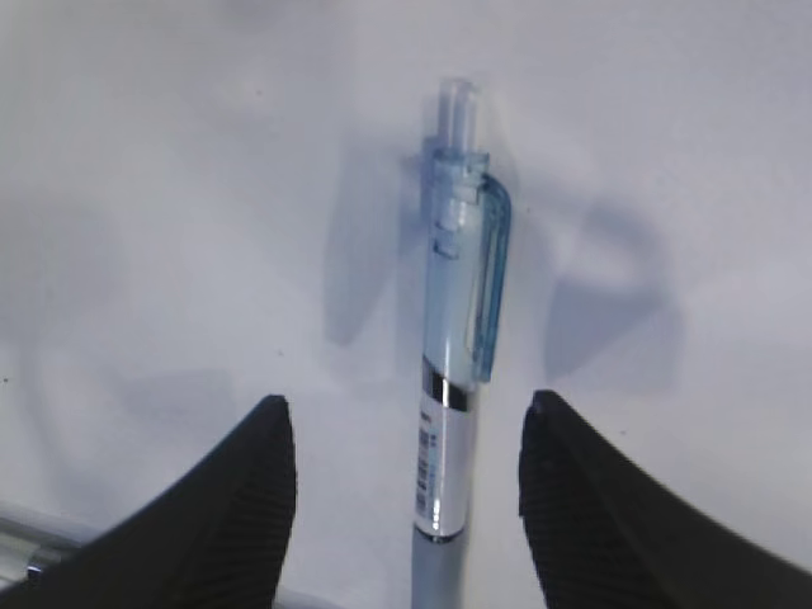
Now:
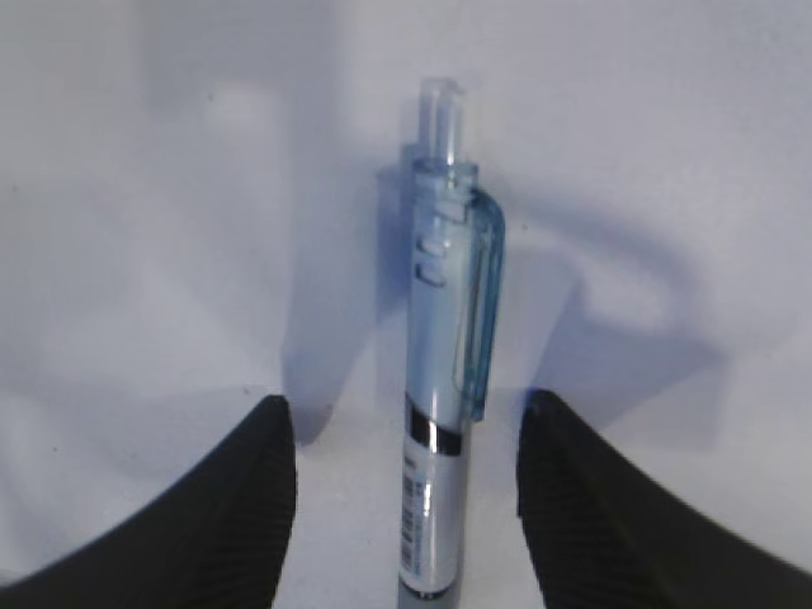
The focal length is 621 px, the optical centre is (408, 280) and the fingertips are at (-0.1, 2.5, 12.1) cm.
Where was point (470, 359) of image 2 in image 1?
[479, 326]
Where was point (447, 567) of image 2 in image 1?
[457, 514]
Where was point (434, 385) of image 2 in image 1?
[448, 346]
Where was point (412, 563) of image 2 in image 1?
[426, 509]
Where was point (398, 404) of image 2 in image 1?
[414, 365]
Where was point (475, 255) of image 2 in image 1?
[485, 233]
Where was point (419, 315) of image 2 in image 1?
[435, 283]
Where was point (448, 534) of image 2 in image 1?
[458, 484]
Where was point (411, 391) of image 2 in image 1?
[427, 352]
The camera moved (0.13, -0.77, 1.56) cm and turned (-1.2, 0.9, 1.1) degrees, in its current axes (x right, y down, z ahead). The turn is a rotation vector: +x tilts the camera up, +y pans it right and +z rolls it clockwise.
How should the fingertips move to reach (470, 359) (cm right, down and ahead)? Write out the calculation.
In image 1: (479, 326)
Lens distortion: small
Without the rotation = (479, 326) rotated by (1.2, -0.9, -1.1) degrees = (470, 312)
Disparity in y = 312 - 359 = -47 px
Pixels from centre = 312 - 280 = 32 px
Depth = (focal length · move down - pixels from centre · move ahead) / disparity = (621 · (-0.77) - 32 · 1.56) / (-47) = (-478.17 - 49.92) / (-47) = -528.09 / (-47) = 11.2 cm
Right of the camera = (x - centre x) · depth / focal length = (470 - 408) · 11.2 / 621 = 1.1 cm
Down from the camera = (y - centre y) · depth / focal length = (359 - 280) · 11.2 / 621 = 1.4 cm
Offset = (right, down, depth) - fingertips = (1.1, 1.4, 11.2) - (-0.1, 2.5, 12.1) = (1.2, -1.1, -0.9) cm
Would the fingertips close on that exact spot? maybe
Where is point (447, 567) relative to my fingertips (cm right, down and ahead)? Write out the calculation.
In image 1: (457, 514)
Lens distortion: small
Without the rotation = (457, 514) rotated by (1.2, -0.9, -1.1) degrees = (451, 498)
Disparity in y = 498 - 567 = -69 px
Pixels from centre = 498 - 280 = 218 px
Depth = (focal length · move down - pixels from centre · move ahead) / disparity = (621 · (-0.77) - 218 · 1.56) / (-69) = (-478.17 - 340.08) / (-69) = -818.25 / (-69) = 11.9 cm
Right of the camera = (x - centre x) · depth / focal length = (447 - 408) · 11.9 / 621 = 0.7 cm
Down from the camera = (y - centre y) · depth / focal length = (567 - 280) · 11.9 / 621 = 5.5 cm
Offset = (right, down, depth) - fingertips = (0.7, 5.5, 11.9) - (-0.1, 2.5, 12.1) = (0.8, 3.0, -0.2) cm
Would the fingertips close on that exact spot? no
